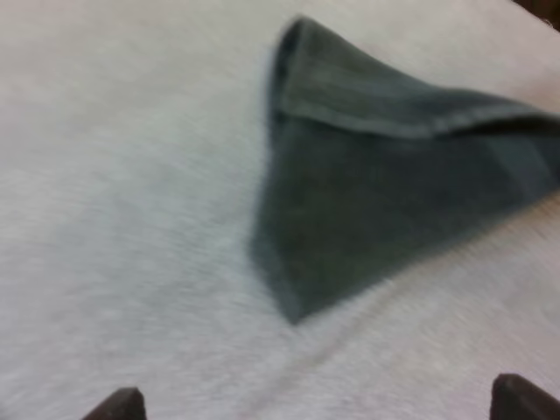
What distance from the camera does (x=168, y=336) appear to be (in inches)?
13.94

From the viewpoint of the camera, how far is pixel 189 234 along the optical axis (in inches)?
15.40

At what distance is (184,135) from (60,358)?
19.1cm

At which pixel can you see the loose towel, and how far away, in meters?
(376, 193), 0.423 meters

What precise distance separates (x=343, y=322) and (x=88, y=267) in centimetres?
18.1

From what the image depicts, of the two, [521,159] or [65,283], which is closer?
[65,283]

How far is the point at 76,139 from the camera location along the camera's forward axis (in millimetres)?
418

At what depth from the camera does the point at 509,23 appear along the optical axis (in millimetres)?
551

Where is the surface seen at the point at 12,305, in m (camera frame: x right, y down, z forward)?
(-0.181, 0.056, 0.350)

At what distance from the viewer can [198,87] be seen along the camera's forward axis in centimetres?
45.8

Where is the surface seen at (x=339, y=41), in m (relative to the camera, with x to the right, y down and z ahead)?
(0.045, -0.165, 0.495)

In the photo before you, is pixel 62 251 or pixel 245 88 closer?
pixel 62 251

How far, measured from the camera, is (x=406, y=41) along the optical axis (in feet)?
1.699

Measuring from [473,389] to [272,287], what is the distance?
0.506 ft

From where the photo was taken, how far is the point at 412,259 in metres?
0.404

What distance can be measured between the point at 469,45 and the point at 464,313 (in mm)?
280

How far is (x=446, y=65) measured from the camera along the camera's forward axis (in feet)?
1.672
